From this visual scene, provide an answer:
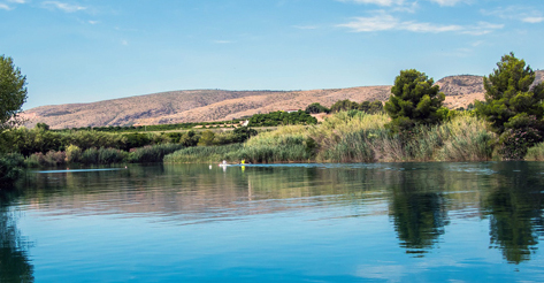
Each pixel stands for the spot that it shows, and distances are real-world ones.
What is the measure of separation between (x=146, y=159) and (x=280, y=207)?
1451 inches

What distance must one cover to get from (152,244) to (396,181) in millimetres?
9983

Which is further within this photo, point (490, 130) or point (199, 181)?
point (490, 130)

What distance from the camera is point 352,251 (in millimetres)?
6107

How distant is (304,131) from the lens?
37099mm

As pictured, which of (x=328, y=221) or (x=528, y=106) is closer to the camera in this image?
(x=328, y=221)

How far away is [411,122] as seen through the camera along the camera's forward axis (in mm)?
29464

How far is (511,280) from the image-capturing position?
190 inches

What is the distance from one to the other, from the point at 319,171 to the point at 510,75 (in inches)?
404

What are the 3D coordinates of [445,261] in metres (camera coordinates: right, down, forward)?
(1.56, 1.08, 5.54)

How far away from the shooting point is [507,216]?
828cm

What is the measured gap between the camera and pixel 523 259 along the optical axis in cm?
556

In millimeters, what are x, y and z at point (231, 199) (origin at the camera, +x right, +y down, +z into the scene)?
(-835, 1198, 12251)

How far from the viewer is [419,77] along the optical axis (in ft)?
98.3

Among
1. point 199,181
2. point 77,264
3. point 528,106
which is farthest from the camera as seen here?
point 528,106

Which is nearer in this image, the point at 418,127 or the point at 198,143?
the point at 418,127

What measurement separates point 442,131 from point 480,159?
2.26 metres

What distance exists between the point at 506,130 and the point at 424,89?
200 inches

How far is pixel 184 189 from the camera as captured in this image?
51.4 feet

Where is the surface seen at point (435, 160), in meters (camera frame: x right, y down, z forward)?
(7.36, 0.85, 27.51)

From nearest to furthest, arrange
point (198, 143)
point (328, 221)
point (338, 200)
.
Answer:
1. point (328, 221)
2. point (338, 200)
3. point (198, 143)

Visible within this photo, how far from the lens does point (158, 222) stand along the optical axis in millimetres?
8753

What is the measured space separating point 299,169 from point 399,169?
490 centimetres
